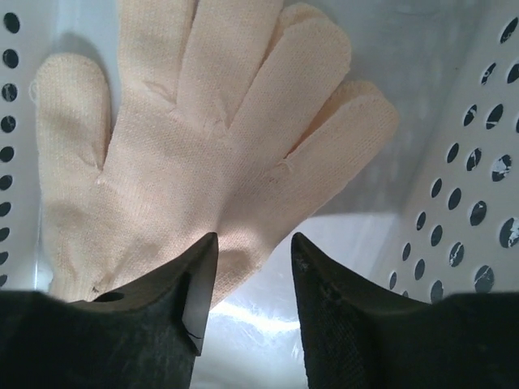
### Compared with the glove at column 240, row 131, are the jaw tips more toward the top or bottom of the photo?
bottom

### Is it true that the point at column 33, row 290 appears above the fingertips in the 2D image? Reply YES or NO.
NO

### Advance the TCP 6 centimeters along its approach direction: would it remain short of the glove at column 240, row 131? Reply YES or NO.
NO

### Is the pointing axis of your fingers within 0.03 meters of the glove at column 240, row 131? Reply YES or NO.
NO

